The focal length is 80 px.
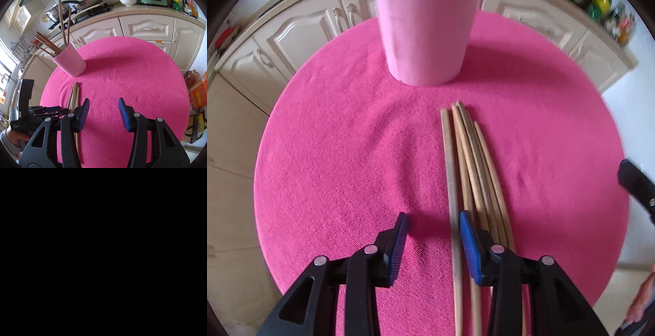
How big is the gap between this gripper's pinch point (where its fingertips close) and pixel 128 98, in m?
0.074

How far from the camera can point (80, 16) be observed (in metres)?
0.563

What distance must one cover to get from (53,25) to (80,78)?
2.681 feet

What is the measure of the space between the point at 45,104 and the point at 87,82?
0.768ft

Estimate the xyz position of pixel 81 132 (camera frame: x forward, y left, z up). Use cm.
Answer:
(16.6, 5.7, -13.5)

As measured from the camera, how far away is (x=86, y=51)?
345mm

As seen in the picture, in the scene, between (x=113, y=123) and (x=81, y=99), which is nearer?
(x=113, y=123)

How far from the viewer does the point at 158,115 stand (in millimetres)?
127

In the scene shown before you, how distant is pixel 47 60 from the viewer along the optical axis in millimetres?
935

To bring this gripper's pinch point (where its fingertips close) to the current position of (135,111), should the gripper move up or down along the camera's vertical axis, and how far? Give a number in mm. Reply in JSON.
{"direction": "down", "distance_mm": 32}

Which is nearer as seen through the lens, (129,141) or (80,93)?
(129,141)

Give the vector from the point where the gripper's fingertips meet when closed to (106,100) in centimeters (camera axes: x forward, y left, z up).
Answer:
(6.4, -0.5, -1.4)

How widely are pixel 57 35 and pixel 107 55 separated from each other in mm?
687

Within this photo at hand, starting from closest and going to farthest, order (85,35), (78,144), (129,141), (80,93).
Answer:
(129,141) < (78,144) < (80,93) < (85,35)

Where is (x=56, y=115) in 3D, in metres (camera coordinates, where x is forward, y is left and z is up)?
(0.145, 0.110, -0.083)

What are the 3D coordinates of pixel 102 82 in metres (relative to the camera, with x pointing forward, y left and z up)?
(0.226, 0.005, -0.007)

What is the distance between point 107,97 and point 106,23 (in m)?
0.498

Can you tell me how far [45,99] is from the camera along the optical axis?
0.945ft

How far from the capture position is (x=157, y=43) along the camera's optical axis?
1.571ft

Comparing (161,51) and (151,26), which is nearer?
(161,51)

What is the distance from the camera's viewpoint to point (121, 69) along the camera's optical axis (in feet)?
0.740

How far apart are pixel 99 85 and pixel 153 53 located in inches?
7.92

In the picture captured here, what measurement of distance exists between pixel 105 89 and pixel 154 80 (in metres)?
0.132

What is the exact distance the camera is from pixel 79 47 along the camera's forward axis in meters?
0.688

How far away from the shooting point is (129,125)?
0.224 feet

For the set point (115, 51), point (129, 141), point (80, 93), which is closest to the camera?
point (129, 141)

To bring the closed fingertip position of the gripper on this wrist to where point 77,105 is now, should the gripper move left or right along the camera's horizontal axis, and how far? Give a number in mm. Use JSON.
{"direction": "left", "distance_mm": 75}
